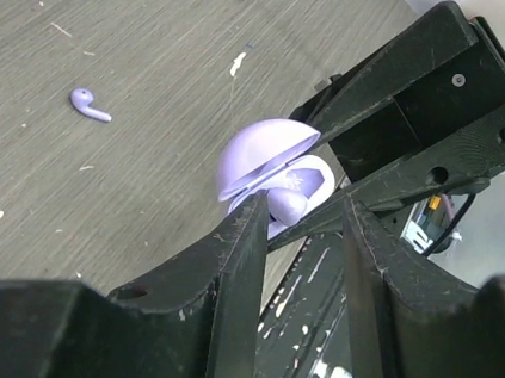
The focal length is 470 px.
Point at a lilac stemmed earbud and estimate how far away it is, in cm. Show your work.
Pixel: (82, 97)
Edges: (74, 90), (104, 120)
Span in pixels = √((104 − 74)² + (120 − 90)²) = 42 px
Real span ≈ 3.0 cm
Depth = focal length × real span ÷ span in pixels = 470 × 3.0 ÷ 42 = 33.6 cm
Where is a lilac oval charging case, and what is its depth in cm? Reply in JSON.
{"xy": [263, 159], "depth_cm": 16.7}
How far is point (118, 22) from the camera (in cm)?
39.4
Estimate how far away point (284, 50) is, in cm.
48.6
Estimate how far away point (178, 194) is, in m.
0.373
